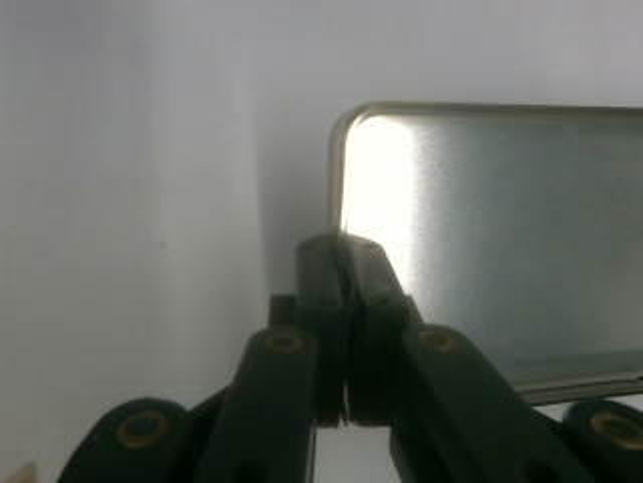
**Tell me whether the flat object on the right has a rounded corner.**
Yes, its upper left corner is rounded.

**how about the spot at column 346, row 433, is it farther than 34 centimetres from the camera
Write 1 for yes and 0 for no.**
0

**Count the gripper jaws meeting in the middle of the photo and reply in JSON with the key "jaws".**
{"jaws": 2}

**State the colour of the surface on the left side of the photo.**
The surface is a pale greyish white.

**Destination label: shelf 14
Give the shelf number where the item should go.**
Shelf 14

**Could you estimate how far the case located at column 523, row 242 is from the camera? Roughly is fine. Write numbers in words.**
Ten centimetres.

